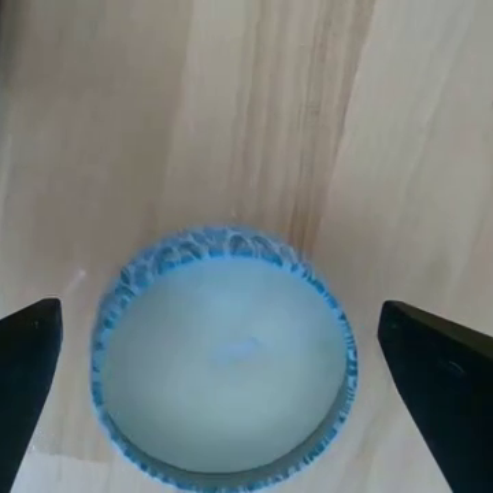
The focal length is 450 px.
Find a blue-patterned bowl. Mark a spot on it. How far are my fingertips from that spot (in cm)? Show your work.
Where the fingertips would meet: pixel (227, 321), depth ≈ 10.9 cm
Blue-patterned bowl: pixel (223, 348), depth ≈ 10.0 cm
Forward = object depth - fingertip depth = 10.0 - 10.9 = -0.9 cm
Right of the fingertips ≈ -0.2 cm
Down from the fingertips ≈ 0.5 cm
Straight-line distance = √(forward² + right² + down²) = √((-0.9)² + (-0.2)² + 0.5²) = 1.0 cm
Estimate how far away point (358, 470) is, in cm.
14.2
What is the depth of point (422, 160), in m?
0.124
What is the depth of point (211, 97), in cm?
12.0
